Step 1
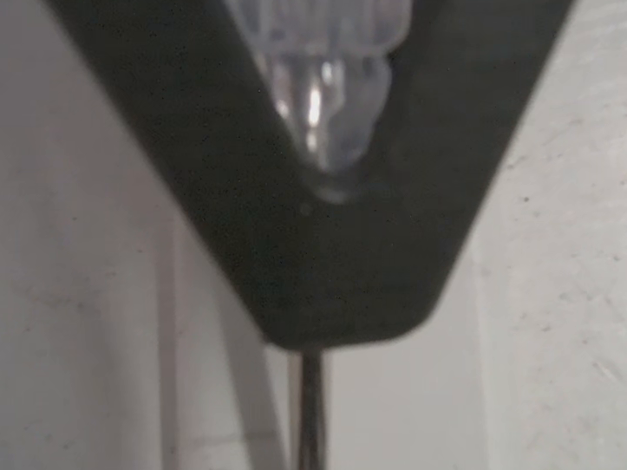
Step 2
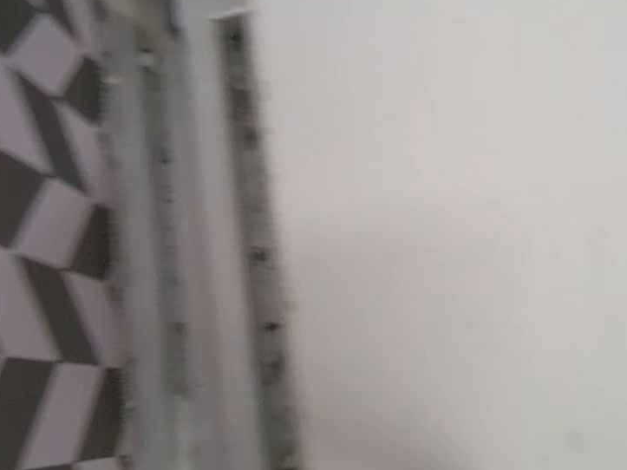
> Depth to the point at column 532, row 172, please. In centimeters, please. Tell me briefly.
Close to 12.6 cm.
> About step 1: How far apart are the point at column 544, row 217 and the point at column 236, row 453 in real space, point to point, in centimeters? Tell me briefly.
Looks like 6.4 cm.
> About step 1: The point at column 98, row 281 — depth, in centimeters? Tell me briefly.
The point at column 98, row 281 sits about 11.2 cm away.
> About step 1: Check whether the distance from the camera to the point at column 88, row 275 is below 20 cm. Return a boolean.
true
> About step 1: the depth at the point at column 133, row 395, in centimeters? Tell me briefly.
I'd say 10.7 cm.
